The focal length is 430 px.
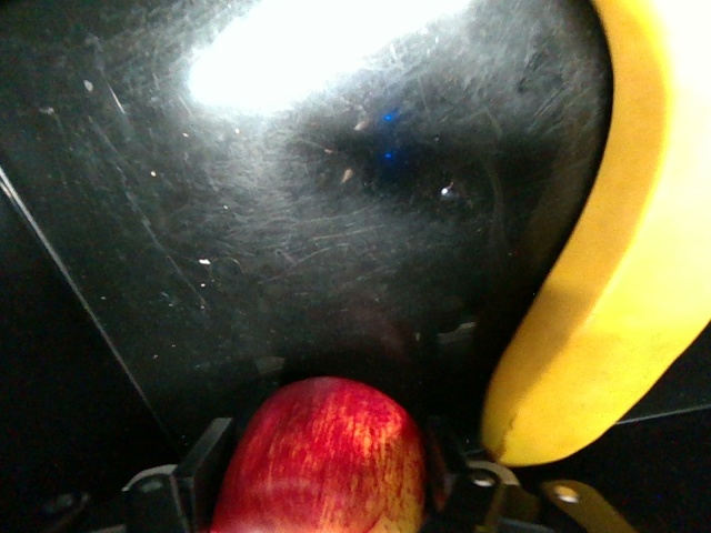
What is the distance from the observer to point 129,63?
136 mm

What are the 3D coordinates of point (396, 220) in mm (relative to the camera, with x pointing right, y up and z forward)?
(13, 17, 148)

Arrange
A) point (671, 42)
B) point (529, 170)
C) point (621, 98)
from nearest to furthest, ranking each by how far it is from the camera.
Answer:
point (671, 42)
point (621, 98)
point (529, 170)

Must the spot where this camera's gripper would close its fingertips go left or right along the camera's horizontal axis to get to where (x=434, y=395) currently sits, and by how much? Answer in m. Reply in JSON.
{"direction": "right", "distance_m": 0.041}

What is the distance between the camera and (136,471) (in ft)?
0.580

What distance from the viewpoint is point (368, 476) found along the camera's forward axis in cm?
12.2

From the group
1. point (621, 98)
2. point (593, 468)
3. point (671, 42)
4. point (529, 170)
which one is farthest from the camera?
point (593, 468)

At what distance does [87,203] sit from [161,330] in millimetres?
55

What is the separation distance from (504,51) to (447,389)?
0.400ft

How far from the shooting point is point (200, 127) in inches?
5.56

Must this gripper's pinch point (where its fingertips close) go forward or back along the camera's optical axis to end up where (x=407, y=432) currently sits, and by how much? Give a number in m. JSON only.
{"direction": "back", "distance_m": 0.022}

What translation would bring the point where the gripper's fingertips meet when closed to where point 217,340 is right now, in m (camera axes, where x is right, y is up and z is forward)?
(-0.047, 0.034, 0.009)

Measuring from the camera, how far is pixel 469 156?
13.8cm

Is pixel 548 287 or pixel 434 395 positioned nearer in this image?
pixel 548 287

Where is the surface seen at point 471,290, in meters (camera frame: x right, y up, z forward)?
(0.041, -0.007, 0.155)

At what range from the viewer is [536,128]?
0.133 m

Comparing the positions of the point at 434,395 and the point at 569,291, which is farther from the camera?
the point at 434,395

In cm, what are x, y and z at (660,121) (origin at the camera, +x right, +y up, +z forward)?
(7.1, 3.5, 10.1)

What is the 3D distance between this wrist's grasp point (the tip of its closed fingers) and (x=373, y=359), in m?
0.032

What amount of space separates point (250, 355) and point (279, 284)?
35 mm

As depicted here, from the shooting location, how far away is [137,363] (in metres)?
0.181

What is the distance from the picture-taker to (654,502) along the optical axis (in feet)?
0.469

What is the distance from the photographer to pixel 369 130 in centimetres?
13.7

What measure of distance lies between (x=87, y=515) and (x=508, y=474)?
0.351ft

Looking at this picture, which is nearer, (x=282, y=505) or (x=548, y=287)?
(x=282, y=505)

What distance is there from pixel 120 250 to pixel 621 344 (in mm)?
170

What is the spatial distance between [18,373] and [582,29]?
0.687ft
